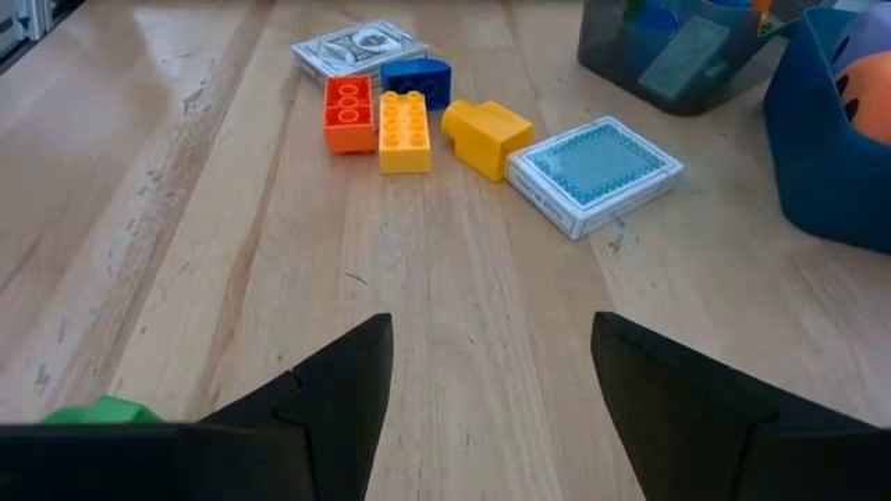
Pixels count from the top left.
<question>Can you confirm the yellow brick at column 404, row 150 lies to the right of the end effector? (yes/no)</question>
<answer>no</answer>
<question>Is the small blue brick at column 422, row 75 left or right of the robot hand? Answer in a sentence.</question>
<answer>From the hand's current position, the small blue brick at column 422, row 75 is to the left.</answer>
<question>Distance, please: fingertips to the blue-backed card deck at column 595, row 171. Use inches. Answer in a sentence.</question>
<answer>The separation between the fingertips and the blue-backed card deck at column 595, row 171 measures 7.6 inches.</answer>
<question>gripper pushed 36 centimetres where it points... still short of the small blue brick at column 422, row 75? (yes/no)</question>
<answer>no</answer>
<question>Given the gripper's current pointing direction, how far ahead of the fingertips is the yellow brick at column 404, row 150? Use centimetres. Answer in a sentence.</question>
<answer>The approach-axis offset between the TCP and the yellow brick at column 404, row 150 is 18.7 centimetres.</answer>
